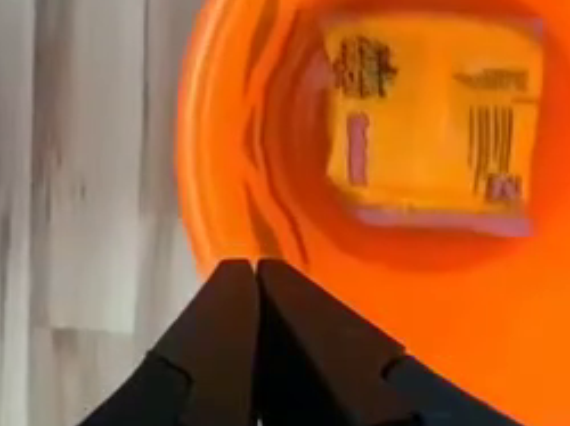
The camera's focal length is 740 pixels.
Question: To centre the yellow candy located at (438, 71) in the photo, should the camera be panned left or right?
Answer: right

Question: If this photo were rotated 360 degrees, which side would the yellow candy located at (438, 71) be on, left or right?
Answer: right

